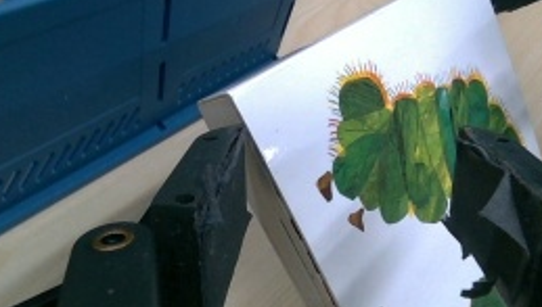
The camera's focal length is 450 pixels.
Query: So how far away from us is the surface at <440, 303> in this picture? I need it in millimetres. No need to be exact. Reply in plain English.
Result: The camera sees the surface at <440, 303> at a depth of 124 mm.
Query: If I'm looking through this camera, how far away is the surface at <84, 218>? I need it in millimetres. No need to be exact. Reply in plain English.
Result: In camera coordinates, the surface at <84, 218> has a depth of 193 mm.
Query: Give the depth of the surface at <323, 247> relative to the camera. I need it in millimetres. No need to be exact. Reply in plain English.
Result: From the viewpoint of this photo, the surface at <323, 247> is 100 mm away.
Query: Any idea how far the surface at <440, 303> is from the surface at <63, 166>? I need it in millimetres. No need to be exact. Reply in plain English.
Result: The segment joining the surface at <440, 303> and the surface at <63, 166> has a length of 150 mm.
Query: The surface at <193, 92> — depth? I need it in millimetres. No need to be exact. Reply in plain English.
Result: Along the camera's viewing axis, the surface at <193, 92> is 225 mm out.
